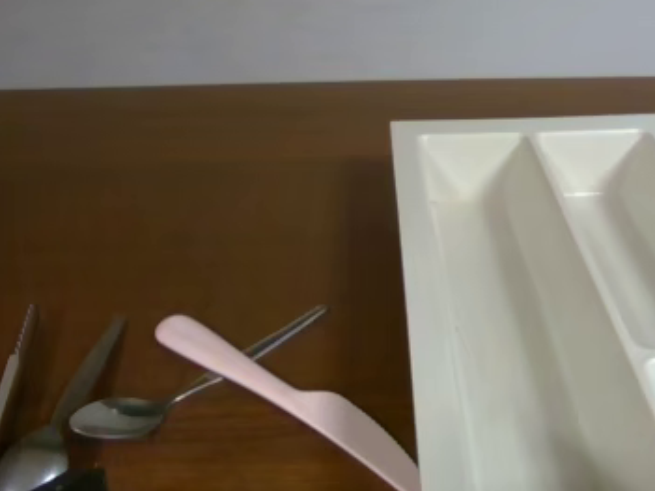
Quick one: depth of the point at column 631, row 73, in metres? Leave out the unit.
0.582
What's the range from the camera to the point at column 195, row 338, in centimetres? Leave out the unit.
33.6
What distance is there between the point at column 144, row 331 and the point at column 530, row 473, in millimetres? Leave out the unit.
220
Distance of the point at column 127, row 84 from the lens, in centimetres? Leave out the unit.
63.9
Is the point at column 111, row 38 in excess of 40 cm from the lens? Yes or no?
yes
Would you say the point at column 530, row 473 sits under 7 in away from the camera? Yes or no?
no
